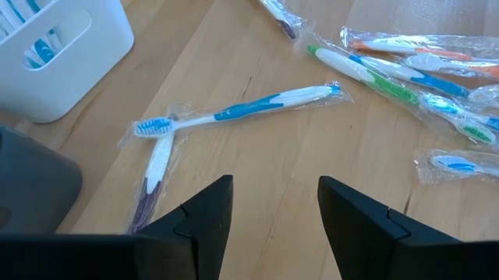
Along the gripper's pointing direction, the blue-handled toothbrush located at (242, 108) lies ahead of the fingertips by 11.7cm.
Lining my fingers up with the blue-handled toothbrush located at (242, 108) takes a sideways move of 1.8cm to the left.
